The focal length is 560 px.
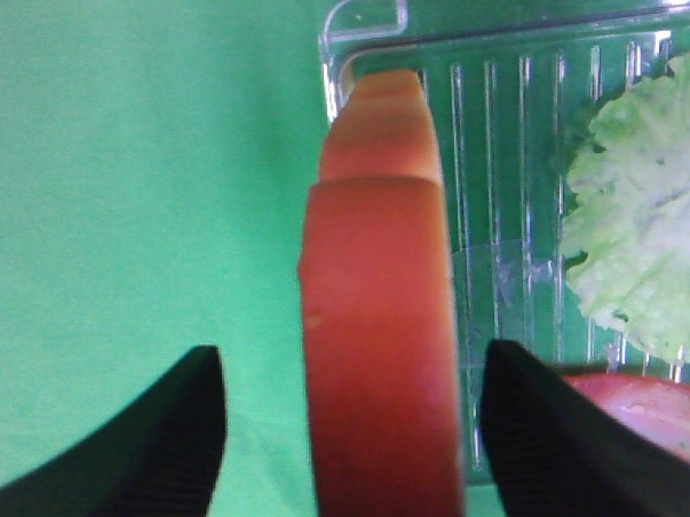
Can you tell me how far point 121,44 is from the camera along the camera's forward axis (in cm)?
18.0

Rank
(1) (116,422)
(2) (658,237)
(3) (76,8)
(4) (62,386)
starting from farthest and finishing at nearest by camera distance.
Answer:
(4) (62,386), (2) (658,237), (3) (76,8), (1) (116,422)

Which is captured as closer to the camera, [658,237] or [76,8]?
[76,8]

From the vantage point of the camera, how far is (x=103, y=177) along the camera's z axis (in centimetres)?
19.6

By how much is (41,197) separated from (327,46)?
0.369ft

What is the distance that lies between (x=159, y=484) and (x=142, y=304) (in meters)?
0.14

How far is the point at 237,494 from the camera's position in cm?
24.5

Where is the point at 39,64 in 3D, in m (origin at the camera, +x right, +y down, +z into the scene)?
(-0.099, -0.063, 0.183)

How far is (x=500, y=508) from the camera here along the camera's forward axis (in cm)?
24.5

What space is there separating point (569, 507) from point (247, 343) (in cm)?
15.4

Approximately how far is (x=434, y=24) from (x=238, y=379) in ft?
0.49

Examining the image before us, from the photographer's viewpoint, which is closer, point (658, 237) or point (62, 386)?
point (658, 237)

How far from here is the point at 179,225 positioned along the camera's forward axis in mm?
202

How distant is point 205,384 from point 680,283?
17.8 cm

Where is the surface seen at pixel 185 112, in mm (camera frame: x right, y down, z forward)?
(-53, -49, 188)

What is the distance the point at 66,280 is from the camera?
211 millimetres

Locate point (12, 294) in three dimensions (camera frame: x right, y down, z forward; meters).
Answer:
(-0.123, 0.013, 0.213)

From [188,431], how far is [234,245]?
4.46 inches

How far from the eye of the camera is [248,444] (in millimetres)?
236

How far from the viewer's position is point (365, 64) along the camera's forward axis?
7.13 inches

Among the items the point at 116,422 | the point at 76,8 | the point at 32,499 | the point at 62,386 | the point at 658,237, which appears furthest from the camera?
the point at 62,386

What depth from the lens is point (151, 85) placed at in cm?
18.5

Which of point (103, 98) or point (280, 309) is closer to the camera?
point (103, 98)
